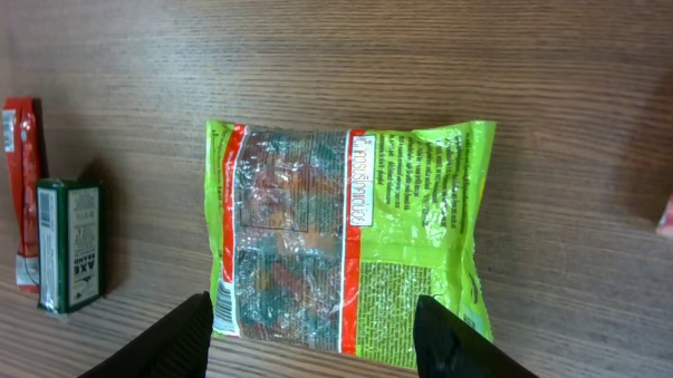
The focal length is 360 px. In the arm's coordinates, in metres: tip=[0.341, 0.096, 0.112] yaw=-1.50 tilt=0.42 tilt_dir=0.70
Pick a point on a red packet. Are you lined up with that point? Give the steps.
Red packet: at (21, 147)
Going straight down, the gripper lands at: (362, 226)
Gap right in the image ≈ -0.266 m
Gap up in the image ≈ 0.040 m
Image right, in the arm's axes = (cos(yaw), sin(yaw)) = (cos(-1.50), sin(-1.50)) = (0.071, -0.997)
Image up, in the arm's axes = (-sin(yaw), cos(yaw)) = (0.997, 0.071)
Move = gap right × image right + gap up × image up = -0.266 × (0.071, -0.997) + 0.040 × (0.997, 0.071) = (0.021, 0.268) m
Target = tip + move = (0.341, 0.096) + (0.021, 0.268) = (0.362, 0.364) m
Distance to move = √(0.021² + 0.268²) = 0.269 m
Lined up (within 0.02 m)? 0.269 ≥ 0.02, so no
